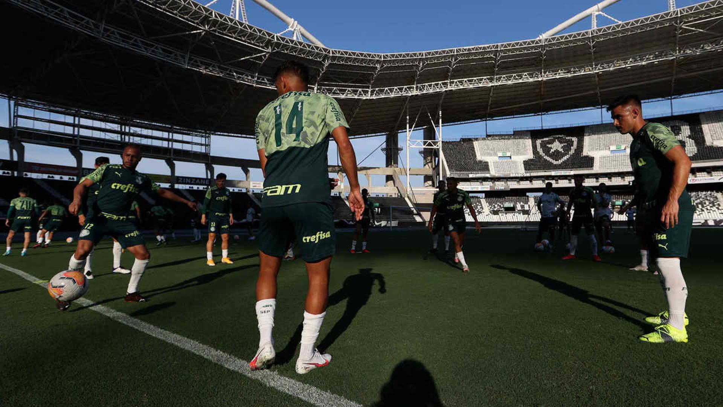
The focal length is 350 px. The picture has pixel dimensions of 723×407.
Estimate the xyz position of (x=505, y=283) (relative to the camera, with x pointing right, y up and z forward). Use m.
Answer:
(2.18, -1.21, 5.27)

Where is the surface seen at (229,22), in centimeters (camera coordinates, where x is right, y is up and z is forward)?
(-896, 1234, 2380)

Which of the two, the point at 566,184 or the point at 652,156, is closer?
the point at 652,156

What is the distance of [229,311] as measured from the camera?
373 cm

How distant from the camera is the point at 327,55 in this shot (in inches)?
1125

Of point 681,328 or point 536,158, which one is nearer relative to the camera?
point 681,328

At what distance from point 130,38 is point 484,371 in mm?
30554

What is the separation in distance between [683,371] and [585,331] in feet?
2.60

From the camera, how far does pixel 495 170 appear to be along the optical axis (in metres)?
44.6

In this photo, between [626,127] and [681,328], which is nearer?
[681,328]

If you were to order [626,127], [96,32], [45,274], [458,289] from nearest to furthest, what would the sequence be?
[626,127], [458,289], [45,274], [96,32]

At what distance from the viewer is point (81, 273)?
4070 mm

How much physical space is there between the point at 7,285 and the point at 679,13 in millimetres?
38010

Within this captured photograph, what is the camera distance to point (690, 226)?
10.1 feet

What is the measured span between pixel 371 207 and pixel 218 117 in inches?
1183

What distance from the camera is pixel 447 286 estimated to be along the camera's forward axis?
507cm

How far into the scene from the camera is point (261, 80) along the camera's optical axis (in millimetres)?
29766

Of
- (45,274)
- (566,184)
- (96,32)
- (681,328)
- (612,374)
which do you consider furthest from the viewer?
(566,184)

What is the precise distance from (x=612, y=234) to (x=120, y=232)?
2236cm

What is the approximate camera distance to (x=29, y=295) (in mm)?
4609

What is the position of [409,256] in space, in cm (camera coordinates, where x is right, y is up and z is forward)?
(126, -141, 922)

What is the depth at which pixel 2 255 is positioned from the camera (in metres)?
9.78

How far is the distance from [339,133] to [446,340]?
1.83 m
